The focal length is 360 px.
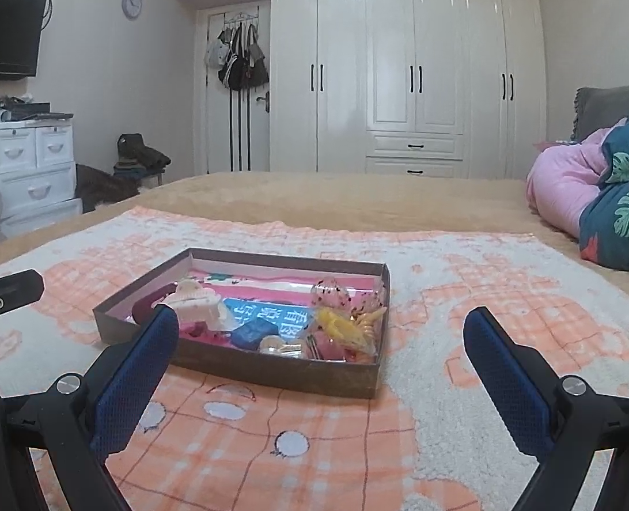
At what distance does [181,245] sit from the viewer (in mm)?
652

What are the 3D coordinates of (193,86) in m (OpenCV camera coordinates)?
(-1.285, -1.727, 3.236)

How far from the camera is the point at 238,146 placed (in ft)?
11.120

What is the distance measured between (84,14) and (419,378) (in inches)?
104.56

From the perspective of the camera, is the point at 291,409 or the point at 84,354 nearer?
the point at 291,409

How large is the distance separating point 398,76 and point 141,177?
2102 millimetres

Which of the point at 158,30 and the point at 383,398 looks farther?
the point at 158,30

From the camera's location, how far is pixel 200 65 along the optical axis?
10.385 feet

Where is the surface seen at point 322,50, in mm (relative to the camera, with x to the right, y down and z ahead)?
(58, -1641, 2507)

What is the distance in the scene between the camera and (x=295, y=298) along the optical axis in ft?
1.522

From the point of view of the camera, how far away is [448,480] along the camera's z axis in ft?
0.616

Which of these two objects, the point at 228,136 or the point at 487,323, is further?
the point at 228,136

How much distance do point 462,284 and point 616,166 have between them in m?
0.485

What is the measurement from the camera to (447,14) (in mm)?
2238

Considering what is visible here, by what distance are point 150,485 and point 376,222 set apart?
751 mm

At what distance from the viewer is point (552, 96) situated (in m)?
2.234

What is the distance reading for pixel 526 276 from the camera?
0.494 metres

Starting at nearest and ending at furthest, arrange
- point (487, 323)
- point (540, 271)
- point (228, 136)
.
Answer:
point (487, 323) < point (540, 271) < point (228, 136)

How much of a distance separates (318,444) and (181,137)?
11.471 ft

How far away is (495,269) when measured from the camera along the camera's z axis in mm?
526

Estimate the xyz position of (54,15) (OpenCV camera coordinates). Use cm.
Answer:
(-160.3, -136.7, 131.5)

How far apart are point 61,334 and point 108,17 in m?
2.595

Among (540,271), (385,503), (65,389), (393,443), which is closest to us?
(65,389)
